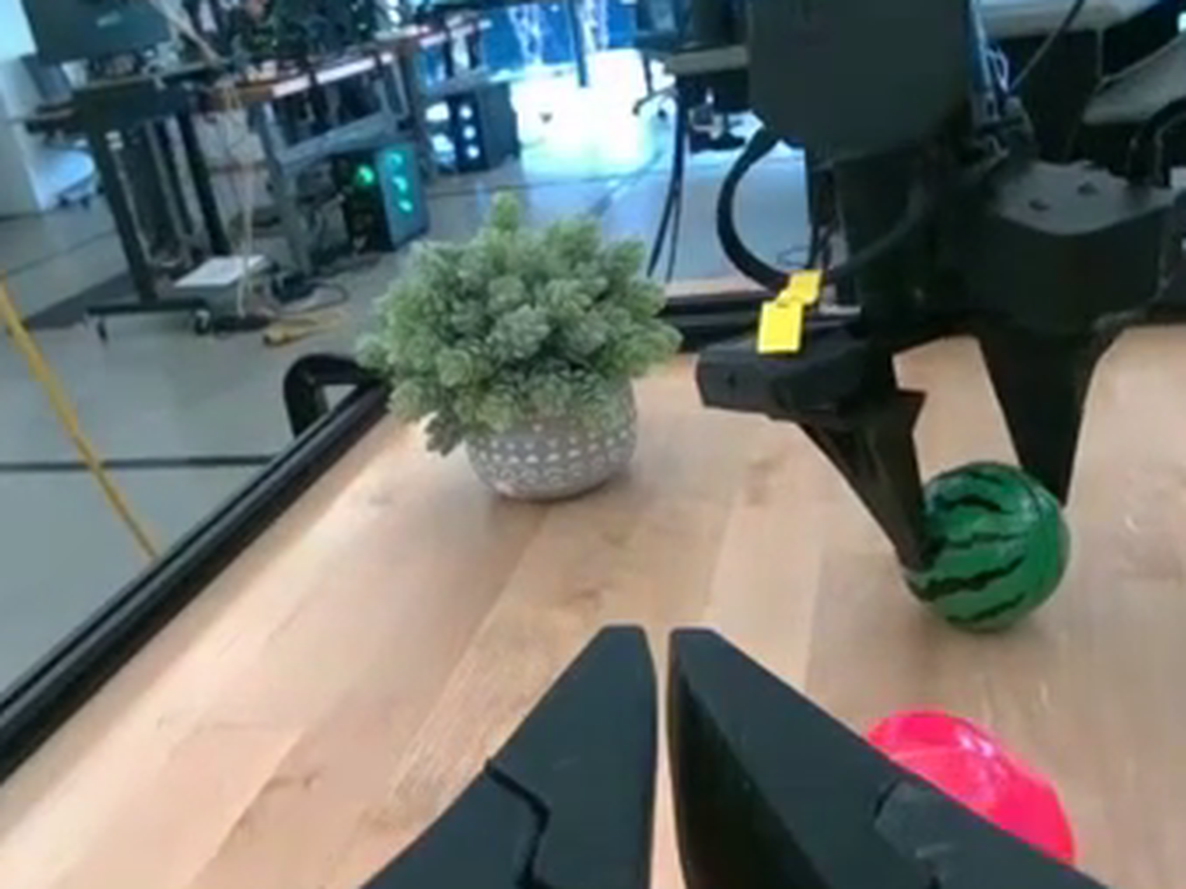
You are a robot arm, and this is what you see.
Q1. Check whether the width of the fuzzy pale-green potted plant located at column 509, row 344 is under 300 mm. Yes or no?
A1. Yes

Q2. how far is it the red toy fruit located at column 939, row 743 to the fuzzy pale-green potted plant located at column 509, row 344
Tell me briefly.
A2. About 285 mm, straight-line.

